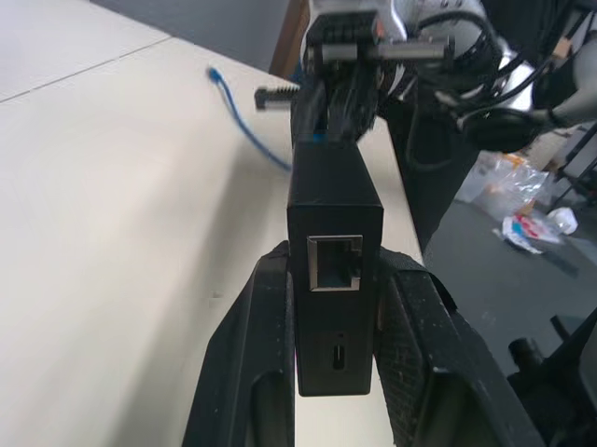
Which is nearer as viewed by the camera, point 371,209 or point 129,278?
point 371,209

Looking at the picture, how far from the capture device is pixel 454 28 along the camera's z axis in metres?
0.276

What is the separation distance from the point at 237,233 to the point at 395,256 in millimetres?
199

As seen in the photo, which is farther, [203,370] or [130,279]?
[130,279]

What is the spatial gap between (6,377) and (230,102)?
1.179 feet

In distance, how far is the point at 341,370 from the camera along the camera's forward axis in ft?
0.294

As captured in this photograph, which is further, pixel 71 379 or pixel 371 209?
pixel 71 379

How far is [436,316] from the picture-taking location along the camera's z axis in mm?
64

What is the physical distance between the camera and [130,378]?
169 mm

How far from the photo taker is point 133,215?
0.247m

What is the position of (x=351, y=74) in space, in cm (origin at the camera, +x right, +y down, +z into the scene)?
(2.8, -8.0, 19.5)

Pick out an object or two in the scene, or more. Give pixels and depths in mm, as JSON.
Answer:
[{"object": "box", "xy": [335, 280], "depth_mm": 79}]

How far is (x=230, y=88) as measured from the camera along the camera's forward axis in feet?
1.556

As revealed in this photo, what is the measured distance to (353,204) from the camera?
74mm

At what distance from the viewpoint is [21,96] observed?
0.308 metres

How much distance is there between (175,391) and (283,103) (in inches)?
6.79

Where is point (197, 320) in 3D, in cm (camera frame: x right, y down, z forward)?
(-5.6, 5.4, 20.4)

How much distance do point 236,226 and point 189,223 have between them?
3.4 centimetres
